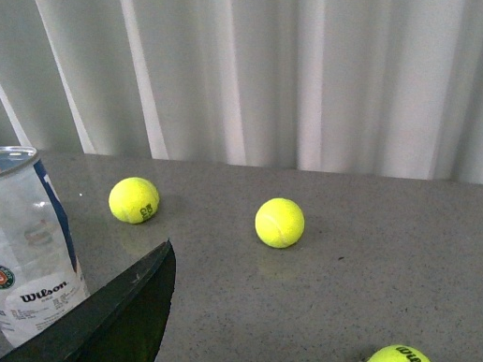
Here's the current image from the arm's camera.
1. Is the can at (38, 279) on the gripper's right or left side?
left
2. How far in front of the tool tip does the ball at (280, 218) sit along the tool axis, ignoring sideways offset in centimetres?
32.7
3. Looking down the gripper's axis, how far ahead of the tips is the can at (38, 279) in centimetres?
14.3
4. Give the lateral move that would center the gripper on the ball at (280, 218). Give it in centimetres.
left by 2.8
